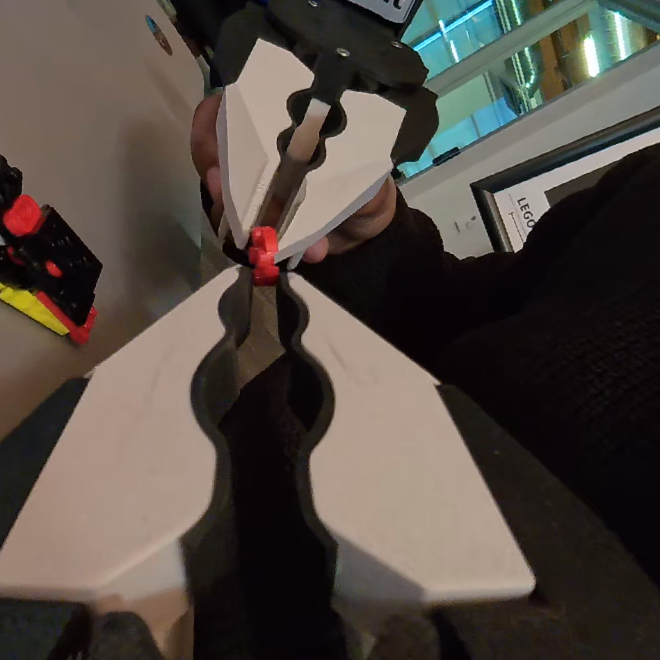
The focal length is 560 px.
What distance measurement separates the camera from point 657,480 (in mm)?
187

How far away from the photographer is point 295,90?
0.637ft

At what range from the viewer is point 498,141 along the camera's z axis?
3.07 meters

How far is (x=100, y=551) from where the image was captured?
65mm

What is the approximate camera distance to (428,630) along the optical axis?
0.06m

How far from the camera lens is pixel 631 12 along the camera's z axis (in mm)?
3432

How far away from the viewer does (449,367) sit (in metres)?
0.28

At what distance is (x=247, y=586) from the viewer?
0.19 m
